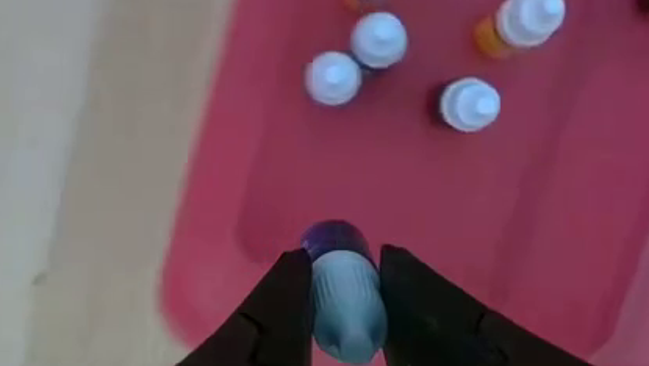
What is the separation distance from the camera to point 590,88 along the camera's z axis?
20.8cm

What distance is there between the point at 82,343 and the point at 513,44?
0.214 m

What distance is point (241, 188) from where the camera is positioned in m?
0.212

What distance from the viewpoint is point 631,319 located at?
0.710 ft

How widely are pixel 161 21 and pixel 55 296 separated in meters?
0.129

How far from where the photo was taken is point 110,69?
0.206 metres

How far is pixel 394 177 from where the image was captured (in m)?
0.211

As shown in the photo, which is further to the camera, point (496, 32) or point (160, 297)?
point (160, 297)

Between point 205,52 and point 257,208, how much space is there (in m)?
0.068

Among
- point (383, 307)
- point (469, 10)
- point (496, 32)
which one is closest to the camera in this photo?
point (383, 307)

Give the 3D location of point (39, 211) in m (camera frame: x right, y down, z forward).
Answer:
(-0.124, 0.013, 0.212)

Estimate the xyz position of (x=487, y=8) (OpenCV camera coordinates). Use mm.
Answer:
(64, -70, 204)

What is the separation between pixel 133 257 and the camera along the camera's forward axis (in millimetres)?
215

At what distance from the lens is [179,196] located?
21.2cm

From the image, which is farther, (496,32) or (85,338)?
(85,338)

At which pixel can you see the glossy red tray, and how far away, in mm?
(601, 215), 213 mm

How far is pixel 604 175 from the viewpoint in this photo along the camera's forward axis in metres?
0.212

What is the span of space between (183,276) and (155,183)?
0.136 ft
